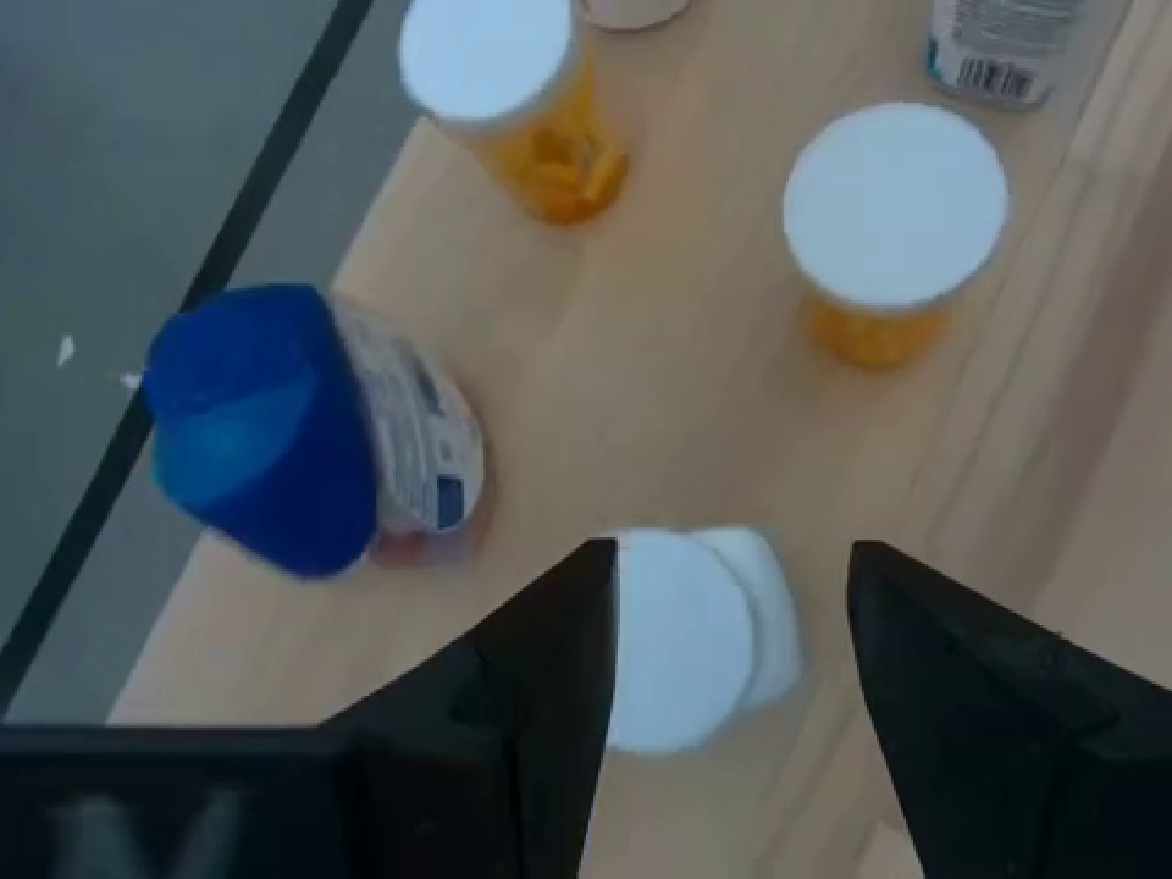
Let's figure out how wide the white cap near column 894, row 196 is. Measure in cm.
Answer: 4.4 cm
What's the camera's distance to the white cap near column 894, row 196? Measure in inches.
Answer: 6.4 in
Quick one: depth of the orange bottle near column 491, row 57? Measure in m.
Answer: 0.185 m
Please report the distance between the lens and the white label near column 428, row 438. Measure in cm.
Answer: 19.9 cm
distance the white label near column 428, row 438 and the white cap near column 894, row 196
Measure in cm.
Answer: 12.4 cm
